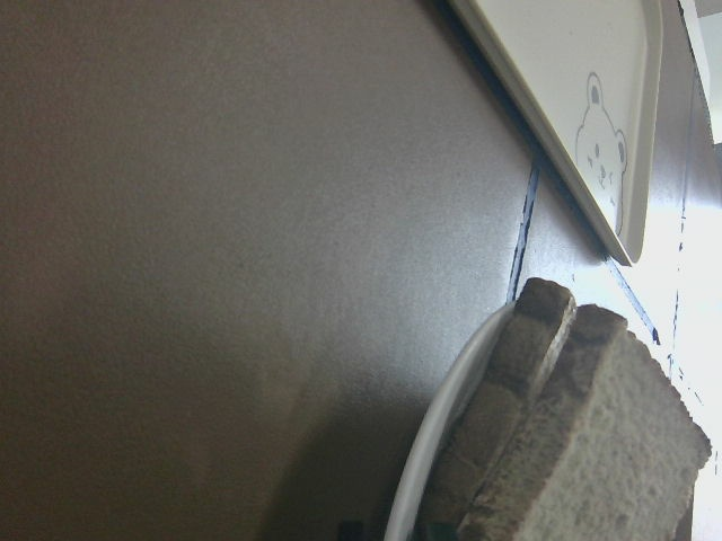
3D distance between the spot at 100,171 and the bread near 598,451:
6 inches
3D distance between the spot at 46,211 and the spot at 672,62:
25 inches
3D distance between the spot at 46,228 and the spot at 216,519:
3 inches
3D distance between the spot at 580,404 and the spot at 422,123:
5 inches
